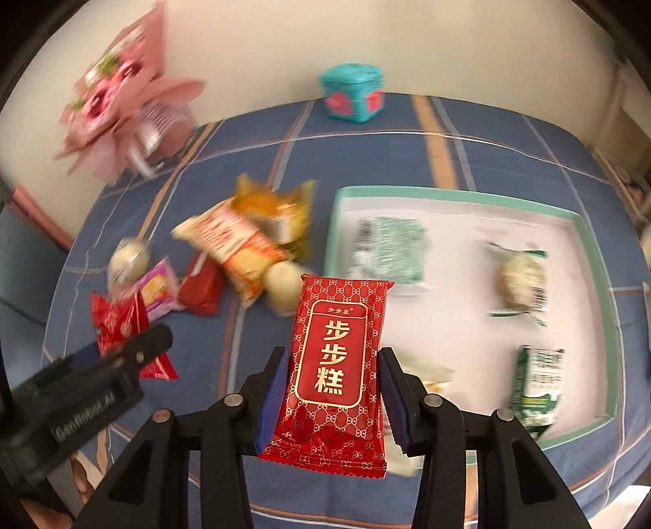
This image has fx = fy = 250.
Operator: Which is more close to camera, pixel x=150, y=402 or the cloth at x=468, y=134?
Robot: pixel x=150, y=402
Operator: Which is more close to camera, the red cake pack at x=336, y=358 or pixel x=369, y=237?
Robot: the red cake pack at x=336, y=358
Operator: Which is more close to camera, pixel x=288, y=101 or the tray at x=459, y=291?
Robot: the tray at x=459, y=291
Operator: Which is more close to camera, pixel x=328, y=440 or pixel x=277, y=329?
Robot: pixel x=328, y=440
Operator: Which is more close to camera, pixel x=138, y=153 or pixel x=513, y=226?
Robot: pixel x=513, y=226
Operator: I want to know how far pixel x=150, y=402 is from the red cake pack at x=336, y=358.
Robot: 0.225 metres
